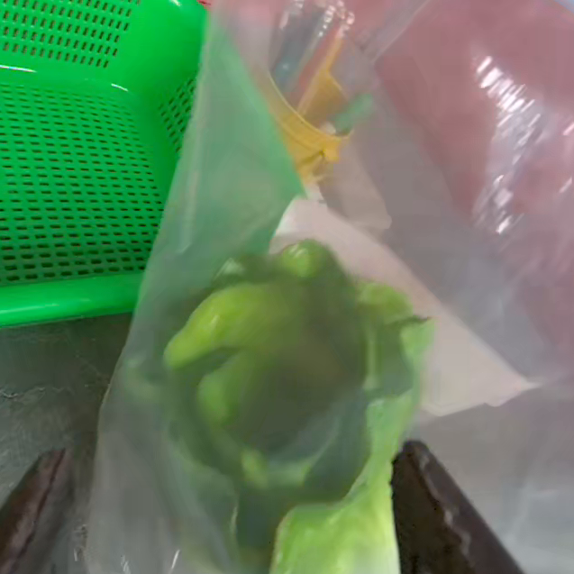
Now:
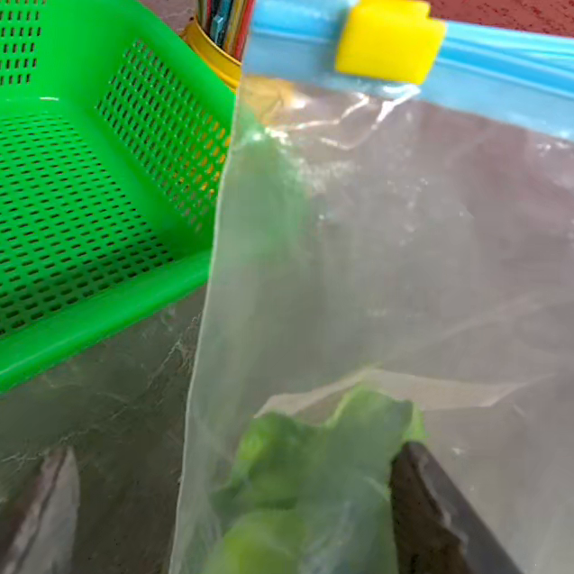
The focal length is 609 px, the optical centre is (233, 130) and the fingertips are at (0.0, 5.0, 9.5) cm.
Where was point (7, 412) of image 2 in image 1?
[0, 349]
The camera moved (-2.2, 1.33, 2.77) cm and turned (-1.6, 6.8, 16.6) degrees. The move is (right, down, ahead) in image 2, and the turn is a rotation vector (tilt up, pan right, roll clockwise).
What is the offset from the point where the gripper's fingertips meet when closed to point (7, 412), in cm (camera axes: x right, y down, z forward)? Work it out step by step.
Match in image 1: (0, 349)
Lens distortion: small, but non-square pixels can throw off triangulation
Depth by eye ≈ 30.7 cm
Right of the camera ≈ -11.4 cm
Down from the camera ≈ 13.3 cm
Offset = (right, down, depth) − fingertips = (-11.4, 13.3, 30.7) − (0.0, 5.0, 9.5) = (-11.4, 8.3, 21.2) cm
Would closing now pinch that exact spot? no
